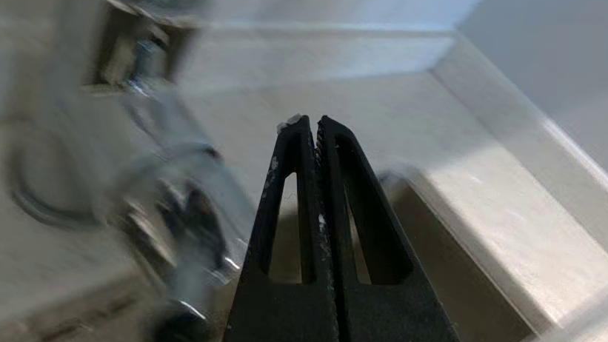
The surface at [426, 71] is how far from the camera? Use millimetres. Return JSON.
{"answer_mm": 528}
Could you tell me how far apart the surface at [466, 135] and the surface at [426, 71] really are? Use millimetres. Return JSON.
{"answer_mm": 89}
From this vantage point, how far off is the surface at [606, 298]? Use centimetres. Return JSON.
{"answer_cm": 39.4}
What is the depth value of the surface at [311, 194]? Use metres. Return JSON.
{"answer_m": 0.100}
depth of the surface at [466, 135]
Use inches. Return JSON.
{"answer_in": 19.0}
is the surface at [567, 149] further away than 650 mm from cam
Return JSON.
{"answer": false}
